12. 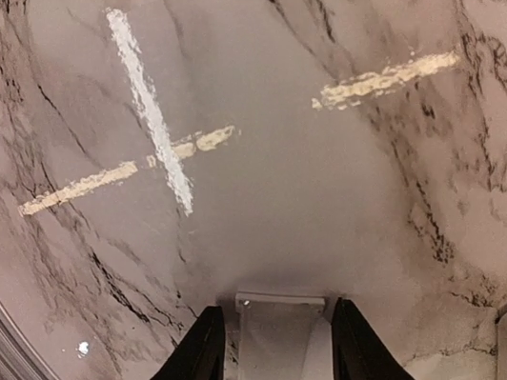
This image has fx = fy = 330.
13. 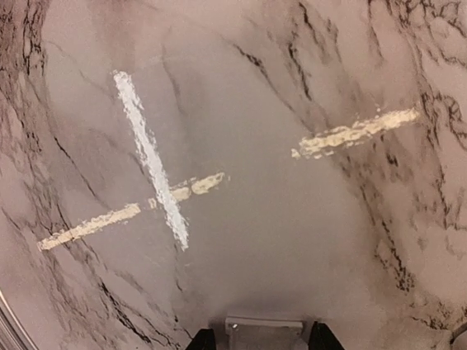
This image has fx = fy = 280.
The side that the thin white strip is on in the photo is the left.
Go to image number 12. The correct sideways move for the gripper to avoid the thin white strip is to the right.
